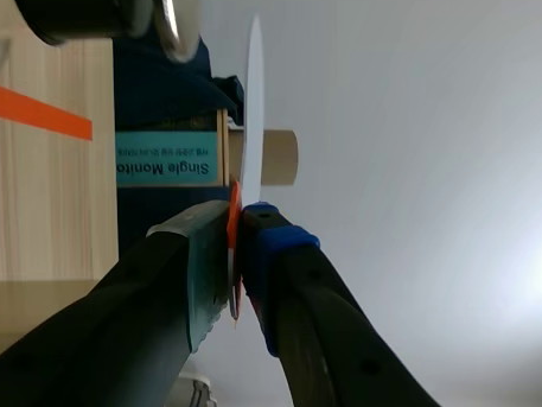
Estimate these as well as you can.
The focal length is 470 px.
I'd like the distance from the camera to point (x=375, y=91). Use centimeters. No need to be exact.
It's 107cm away.
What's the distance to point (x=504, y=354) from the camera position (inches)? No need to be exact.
80in or so.
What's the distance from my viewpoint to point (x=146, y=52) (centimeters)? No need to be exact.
Approximately 57cm.
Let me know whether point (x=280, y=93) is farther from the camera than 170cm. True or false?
False
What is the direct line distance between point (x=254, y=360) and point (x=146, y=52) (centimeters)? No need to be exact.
My estimate is 185cm.
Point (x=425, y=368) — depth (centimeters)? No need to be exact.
Looks like 216cm.
